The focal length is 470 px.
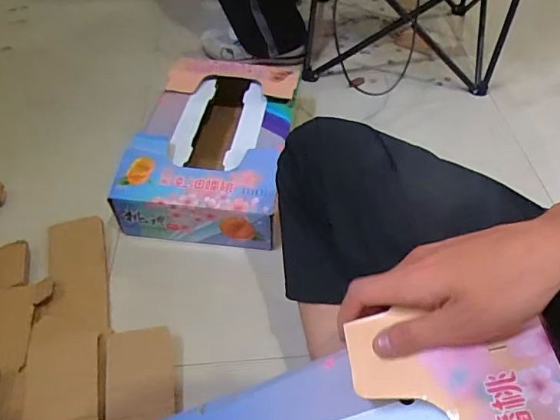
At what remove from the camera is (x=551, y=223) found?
0.289 meters

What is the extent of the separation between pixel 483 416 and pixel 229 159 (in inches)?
24.10

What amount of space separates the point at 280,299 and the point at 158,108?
442 millimetres

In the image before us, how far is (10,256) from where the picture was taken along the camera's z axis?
741 millimetres

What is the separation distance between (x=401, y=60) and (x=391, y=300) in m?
0.990

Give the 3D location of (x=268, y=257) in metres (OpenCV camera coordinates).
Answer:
(-0.017, 0.076, 0.759)

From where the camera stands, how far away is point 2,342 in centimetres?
63.9

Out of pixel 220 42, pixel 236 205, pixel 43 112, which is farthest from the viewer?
pixel 43 112

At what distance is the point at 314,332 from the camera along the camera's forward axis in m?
0.550

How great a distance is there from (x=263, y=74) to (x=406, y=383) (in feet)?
2.412

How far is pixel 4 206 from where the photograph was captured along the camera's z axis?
32.38 inches

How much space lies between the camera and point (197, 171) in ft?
2.424

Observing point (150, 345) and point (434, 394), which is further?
point (150, 345)

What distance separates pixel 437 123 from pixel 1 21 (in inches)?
41.37

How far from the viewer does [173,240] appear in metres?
0.779

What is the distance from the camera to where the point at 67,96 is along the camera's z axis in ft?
3.980

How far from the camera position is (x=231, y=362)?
0.660m

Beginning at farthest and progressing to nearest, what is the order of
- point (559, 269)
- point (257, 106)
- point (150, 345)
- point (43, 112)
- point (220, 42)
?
point (43, 112)
point (220, 42)
point (257, 106)
point (150, 345)
point (559, 269)

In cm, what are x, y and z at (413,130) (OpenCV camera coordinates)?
(31.2, -18.6, 106.2)

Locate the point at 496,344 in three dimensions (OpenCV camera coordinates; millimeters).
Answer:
(141, 88, 292)

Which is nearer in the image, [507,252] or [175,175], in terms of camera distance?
[507,252]

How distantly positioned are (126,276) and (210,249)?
0.132m

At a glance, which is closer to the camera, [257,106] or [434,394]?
[434,394]
